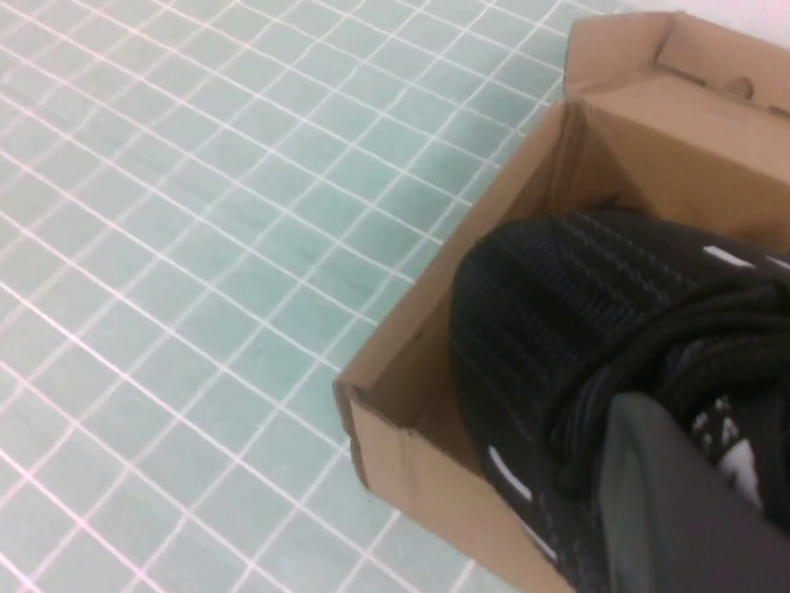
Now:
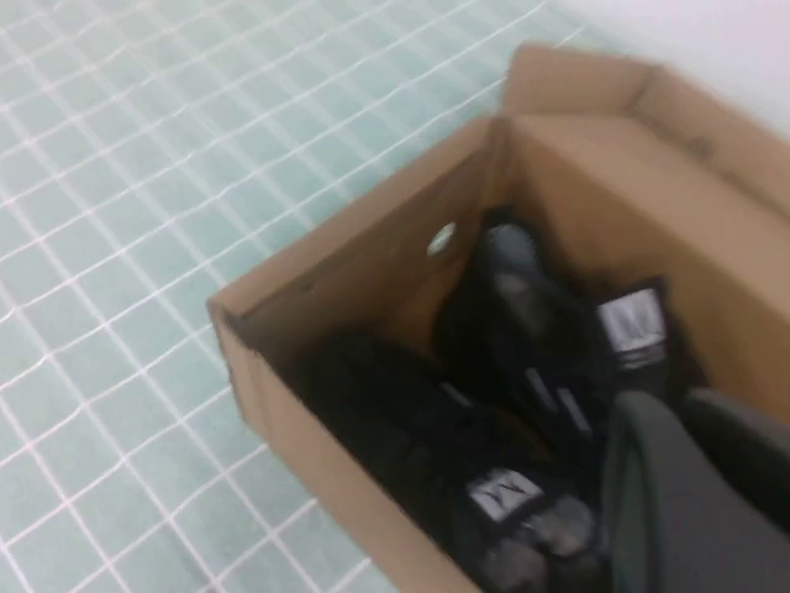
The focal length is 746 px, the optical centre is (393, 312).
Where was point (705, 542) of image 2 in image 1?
on the gripper
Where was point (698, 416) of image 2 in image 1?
on the gripper
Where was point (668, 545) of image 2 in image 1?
on the gripper
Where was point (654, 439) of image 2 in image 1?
on the gripper
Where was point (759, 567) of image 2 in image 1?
on the gripper
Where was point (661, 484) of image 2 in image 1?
on the gripper
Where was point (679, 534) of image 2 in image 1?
on the gripper
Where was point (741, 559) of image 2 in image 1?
on the gripper
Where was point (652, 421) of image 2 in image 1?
on the gripper
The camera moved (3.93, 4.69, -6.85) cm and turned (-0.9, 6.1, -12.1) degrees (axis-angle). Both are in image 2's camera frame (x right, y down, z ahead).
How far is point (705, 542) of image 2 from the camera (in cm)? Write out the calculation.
Match in image 1: it moves with the camera, so can't triangulate
Depth by eye ~ 5.5 cm
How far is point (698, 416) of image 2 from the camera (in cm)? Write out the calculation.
Match in image 1: it moves with the camera, so can't triangulate
Depth by eye ~ 10.9 cm
